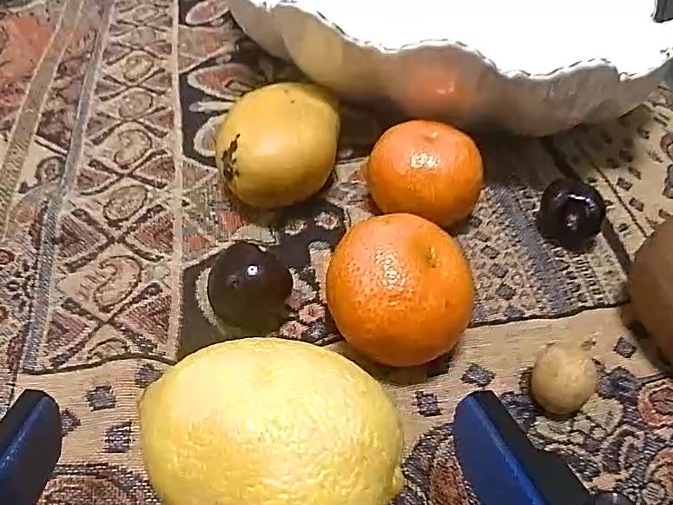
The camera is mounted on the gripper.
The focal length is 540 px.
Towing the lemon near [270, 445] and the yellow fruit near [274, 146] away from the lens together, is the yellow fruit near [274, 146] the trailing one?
no

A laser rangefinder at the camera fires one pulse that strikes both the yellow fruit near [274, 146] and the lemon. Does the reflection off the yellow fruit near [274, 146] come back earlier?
no

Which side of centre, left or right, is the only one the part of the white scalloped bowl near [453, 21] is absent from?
left

